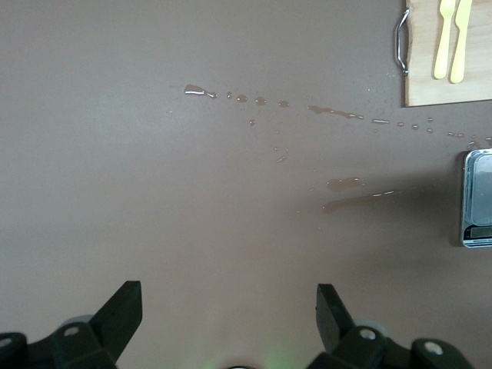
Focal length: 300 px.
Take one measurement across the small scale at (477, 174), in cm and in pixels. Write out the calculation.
True span ≈ 20.4 cm
Opposite edges: (476, 150), (476, 247)
Span in the image = 247 - 150 = 97 px
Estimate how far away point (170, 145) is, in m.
0.609
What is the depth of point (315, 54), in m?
0.569
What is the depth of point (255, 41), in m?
0.567
